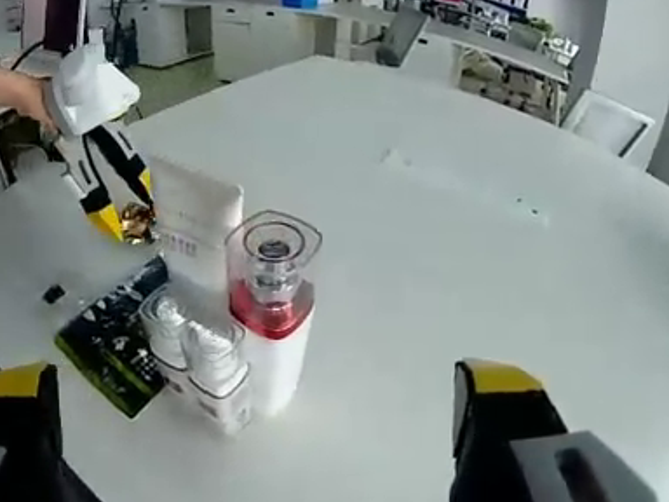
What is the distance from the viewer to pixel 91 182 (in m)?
0.295

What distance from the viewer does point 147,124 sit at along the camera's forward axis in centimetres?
58.2

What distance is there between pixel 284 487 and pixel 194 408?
85mm

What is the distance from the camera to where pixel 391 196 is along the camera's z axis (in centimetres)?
49.8

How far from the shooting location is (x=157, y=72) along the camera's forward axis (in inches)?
114.93

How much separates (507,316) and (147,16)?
3763mm

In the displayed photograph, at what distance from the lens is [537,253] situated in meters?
0.445

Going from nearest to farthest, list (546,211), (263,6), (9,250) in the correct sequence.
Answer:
(9,250)
(546,211)
(263,6)

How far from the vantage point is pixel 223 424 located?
0.213m

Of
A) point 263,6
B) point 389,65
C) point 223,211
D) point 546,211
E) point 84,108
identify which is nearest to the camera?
point 223,211

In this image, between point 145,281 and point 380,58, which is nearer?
point 145,281

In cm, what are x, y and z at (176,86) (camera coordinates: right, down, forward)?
(-129.4, -138.2, 265.3)

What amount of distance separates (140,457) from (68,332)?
5.43 inches

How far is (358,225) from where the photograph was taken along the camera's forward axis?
1.440ft

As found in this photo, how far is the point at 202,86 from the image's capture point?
8.803 feet

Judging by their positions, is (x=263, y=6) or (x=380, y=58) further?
(x=263, y=6)

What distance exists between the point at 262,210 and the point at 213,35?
289.2 centimetres

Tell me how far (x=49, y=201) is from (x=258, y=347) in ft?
1.361

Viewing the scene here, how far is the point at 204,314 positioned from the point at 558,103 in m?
2.553

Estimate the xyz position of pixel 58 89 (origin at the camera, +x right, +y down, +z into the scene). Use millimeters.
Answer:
(-231, -134, 224)

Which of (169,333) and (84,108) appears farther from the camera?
(84,108)

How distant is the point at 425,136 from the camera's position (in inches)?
26.22

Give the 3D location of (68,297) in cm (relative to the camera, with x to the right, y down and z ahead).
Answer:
(-25.5, 5.4, 29.0)
